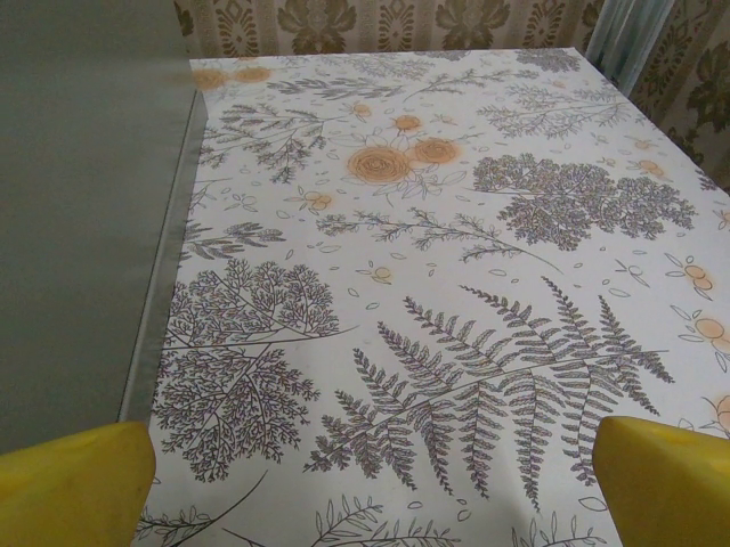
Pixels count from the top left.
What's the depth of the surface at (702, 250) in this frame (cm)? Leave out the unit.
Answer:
24.2
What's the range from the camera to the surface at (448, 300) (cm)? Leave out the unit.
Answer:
21.4
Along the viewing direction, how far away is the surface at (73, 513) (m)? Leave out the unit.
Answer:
0.071
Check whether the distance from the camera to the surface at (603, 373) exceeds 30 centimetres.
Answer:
no
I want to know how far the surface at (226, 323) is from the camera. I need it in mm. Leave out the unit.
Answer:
203
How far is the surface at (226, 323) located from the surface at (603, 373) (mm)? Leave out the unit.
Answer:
168
